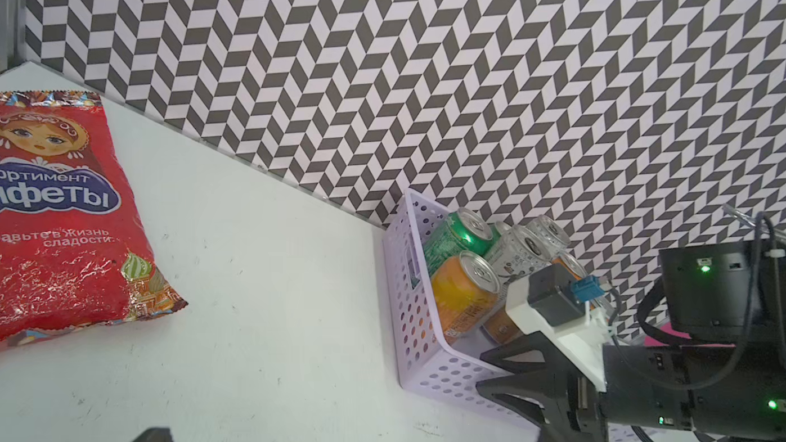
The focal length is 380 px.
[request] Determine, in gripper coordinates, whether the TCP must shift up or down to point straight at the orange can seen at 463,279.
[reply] You'd move down.
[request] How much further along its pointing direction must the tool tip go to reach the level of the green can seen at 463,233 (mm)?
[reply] Close to 362 millimeters.
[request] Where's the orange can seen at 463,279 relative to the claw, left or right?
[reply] I'd say right.
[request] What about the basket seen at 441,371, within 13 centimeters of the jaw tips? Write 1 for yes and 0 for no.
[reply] 0
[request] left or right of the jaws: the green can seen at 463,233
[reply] It's right for the green can seen at 463,233.
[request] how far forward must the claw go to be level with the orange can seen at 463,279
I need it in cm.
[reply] Approx. 26.5 centimeters.
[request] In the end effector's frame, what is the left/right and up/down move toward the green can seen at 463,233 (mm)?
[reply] It's 160 millimeters right and 141 millimeters down in the gripper's frame.
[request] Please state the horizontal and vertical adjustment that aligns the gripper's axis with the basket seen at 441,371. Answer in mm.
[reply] The alignment correction needed for the basket seen at 441,371 in the gripper's frame is 102 millimeters right and 205 millimeters down.
